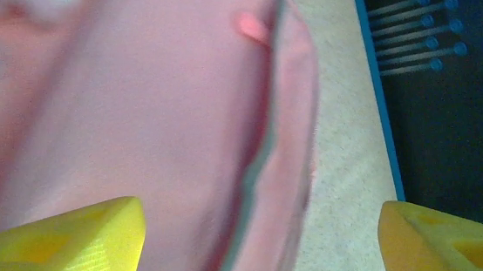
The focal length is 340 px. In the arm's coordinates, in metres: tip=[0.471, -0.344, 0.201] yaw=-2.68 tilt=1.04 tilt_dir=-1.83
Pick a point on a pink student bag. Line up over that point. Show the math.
Pink student bag: pixel (118, 98)
Spot straight below the gripper: (50, 192)
Gap right in the image: about -0.006 m, after correcting for the viewing angle (in raw pixels, the point is right of the landing spot)
Gap up in the image: about 0.044 m
Image right, in the arm's axes = (cos(yaw), sin(yaw)) = (cos(-2.68), sin(-2.68)) = (-0.895, -0.445)
Image up, in the arm's axes = (-sin(yaw), cos(yaw)) = (0.445, -0.895)
Move = gap right * image right + gap up * image up = -0.006 * (-0.895, -0.445) + 0.044 * (0.445, -0.895) = (0.025, -0.037) m
Target = tip + move = (0.471, -0.344) + (0.025, -0.037) = (0.496, -0.381) m
Distance to move = sqrt(0.025^2 + (-0.037)^2) = 0.045 m
Lined up to begin with (within 0.02 m)? 0.045 >= 0.02, so no
